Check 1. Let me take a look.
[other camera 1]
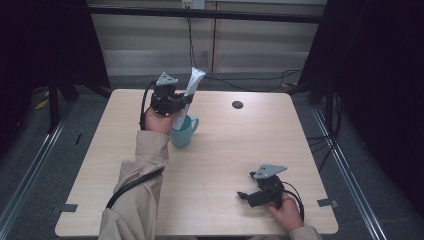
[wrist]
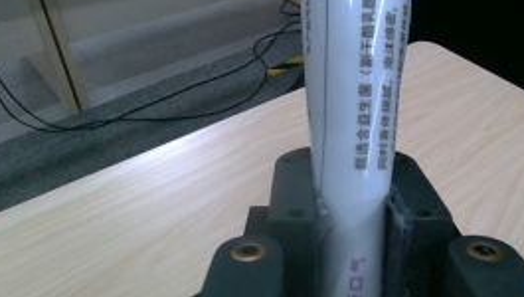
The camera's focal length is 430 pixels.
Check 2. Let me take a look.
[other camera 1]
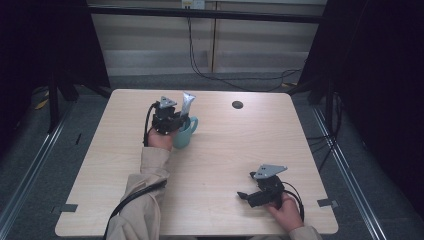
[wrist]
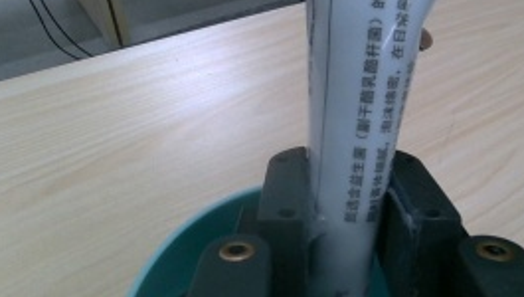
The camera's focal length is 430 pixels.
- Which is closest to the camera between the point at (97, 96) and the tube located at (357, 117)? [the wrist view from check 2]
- The tube located at (357, 117).
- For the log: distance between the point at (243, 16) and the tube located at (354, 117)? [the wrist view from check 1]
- 2162mm.
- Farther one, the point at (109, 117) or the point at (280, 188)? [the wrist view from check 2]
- The point at (109, 117).
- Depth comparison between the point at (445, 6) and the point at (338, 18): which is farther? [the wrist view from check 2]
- The point at (445, 6).
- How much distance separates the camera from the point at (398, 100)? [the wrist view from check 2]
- 78mm.
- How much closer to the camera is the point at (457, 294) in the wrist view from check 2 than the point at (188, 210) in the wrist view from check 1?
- 291mm.
